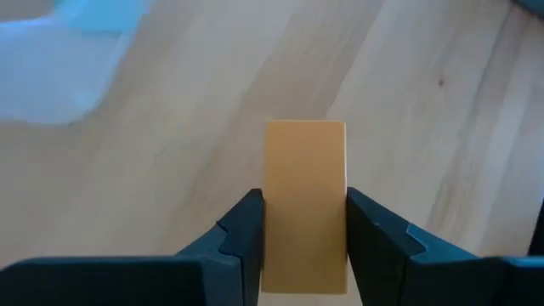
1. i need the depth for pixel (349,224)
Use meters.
The camera is 0.083 meters from pixel (349,224).
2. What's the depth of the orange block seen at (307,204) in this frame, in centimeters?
Looks like 9.6 centimeters.
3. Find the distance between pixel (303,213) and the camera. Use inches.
It's 3.8 inches away.
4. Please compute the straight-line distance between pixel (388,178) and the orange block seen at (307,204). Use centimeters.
10.7 centimeters
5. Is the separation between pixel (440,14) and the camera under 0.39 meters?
Yes
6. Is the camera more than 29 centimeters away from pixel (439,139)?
No
